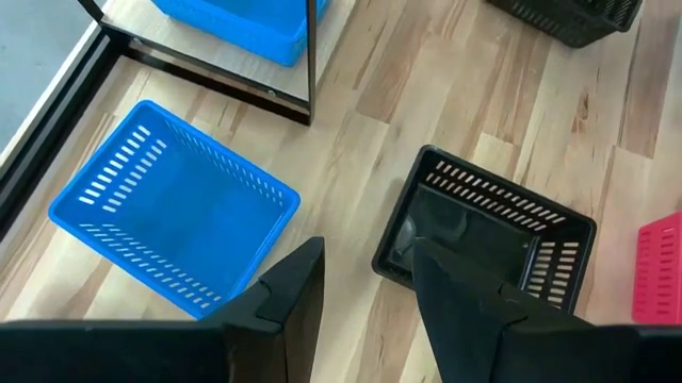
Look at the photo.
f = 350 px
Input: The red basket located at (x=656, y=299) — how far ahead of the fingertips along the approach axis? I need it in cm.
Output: Approximately 15.4 cm.
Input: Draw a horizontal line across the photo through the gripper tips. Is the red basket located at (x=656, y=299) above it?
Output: No.
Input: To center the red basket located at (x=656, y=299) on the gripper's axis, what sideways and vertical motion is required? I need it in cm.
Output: Right by 26.4 cm, down by 13.3 cm.
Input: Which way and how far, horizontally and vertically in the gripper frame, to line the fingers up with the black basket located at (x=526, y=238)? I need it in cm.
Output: Right by 16.5 cm, down by 9.6 cm.
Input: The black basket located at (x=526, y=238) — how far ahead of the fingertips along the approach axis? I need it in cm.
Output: Approximately 19.8 cm.
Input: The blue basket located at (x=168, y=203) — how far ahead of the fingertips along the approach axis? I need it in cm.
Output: Approximately 19.3 cm.
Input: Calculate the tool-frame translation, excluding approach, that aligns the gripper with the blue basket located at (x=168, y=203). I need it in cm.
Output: Left by 16.9 cm, down by 5.9 cm.
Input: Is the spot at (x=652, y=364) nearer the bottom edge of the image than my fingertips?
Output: Yes.
